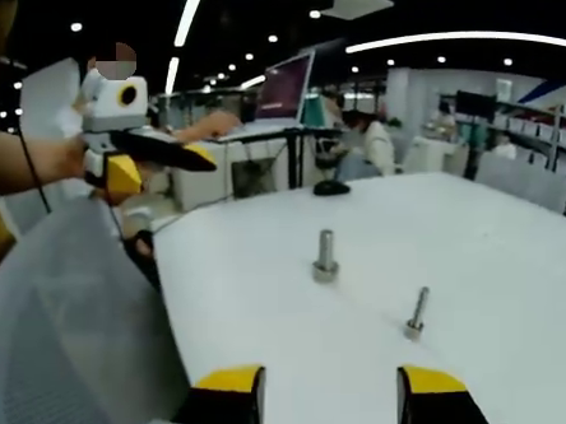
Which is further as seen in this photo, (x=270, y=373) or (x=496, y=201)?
(x=496, y=201)

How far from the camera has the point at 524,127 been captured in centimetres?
310.6

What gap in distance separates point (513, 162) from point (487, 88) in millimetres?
4331

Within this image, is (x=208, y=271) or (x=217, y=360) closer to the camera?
(x=217, y=360)

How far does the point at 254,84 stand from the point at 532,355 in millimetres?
5601

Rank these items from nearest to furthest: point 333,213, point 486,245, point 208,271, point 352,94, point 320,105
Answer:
point 208,271
point 486,245
point 333,213
point 320,105
point 352,94

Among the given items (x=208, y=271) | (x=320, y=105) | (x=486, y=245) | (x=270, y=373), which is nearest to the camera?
(x=270, y=373)

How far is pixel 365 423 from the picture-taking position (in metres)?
0.15

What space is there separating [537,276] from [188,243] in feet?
2.09

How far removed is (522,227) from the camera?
50.2 cm

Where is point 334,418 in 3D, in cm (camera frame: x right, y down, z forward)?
(3.5, 15.8, 16.1)

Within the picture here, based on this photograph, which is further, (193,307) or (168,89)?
(168,89)

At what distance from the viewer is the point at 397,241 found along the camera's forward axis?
44.5 centimetres

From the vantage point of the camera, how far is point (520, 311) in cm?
23.7

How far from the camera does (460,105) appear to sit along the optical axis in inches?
114.14

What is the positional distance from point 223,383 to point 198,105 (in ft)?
18.12

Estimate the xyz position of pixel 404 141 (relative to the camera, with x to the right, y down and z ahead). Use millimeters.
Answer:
(1547, -964, 3207)

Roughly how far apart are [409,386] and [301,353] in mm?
183

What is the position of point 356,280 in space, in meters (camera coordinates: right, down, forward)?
(0.097, 0.091, 0.342)

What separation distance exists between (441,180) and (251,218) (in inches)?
31.75

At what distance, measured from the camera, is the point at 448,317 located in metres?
0.25

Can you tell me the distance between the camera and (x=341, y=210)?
600mm

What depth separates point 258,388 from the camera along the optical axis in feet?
0.26
